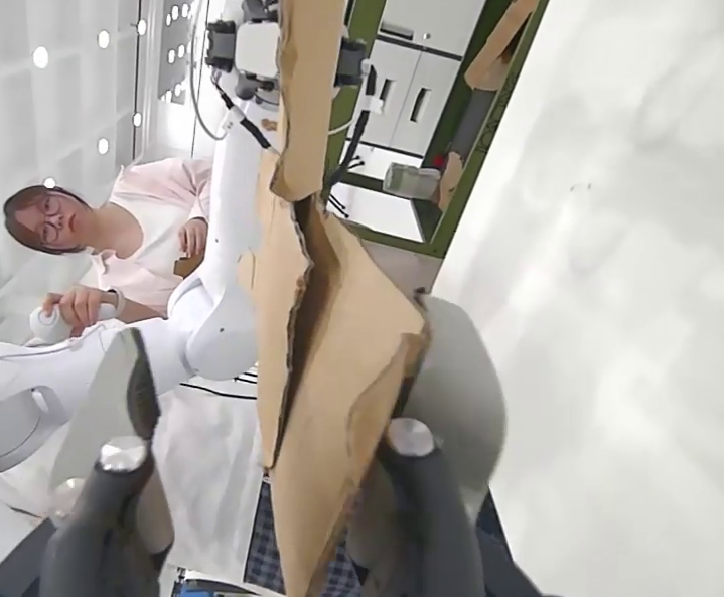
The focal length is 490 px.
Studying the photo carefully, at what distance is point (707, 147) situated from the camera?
0.308 m

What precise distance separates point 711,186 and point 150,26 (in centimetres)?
764.2

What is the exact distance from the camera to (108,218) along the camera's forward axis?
1118 mm

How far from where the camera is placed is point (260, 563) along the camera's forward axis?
28.26 inches

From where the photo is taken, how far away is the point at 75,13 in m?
5.051

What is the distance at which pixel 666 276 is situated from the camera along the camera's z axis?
318 millimetres

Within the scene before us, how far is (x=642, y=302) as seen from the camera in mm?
334

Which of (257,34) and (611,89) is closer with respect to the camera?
(257,34)

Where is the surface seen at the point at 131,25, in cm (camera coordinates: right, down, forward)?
(-308.8, -367.8, 614.8)

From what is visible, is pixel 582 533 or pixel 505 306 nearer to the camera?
pixel 582 533

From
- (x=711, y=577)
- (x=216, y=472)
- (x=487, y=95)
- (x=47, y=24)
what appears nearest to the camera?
(x=711, y=577)

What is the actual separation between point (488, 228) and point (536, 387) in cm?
22.1

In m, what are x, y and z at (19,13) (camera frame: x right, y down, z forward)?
(-3.331, -2.825, 4.262)

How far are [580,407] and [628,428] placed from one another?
0.049 meters

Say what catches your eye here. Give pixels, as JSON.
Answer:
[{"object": "green rack", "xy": [509, 87]}]

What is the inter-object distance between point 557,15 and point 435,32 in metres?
1.183

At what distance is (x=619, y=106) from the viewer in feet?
1.300

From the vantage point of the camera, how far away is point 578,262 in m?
0.408
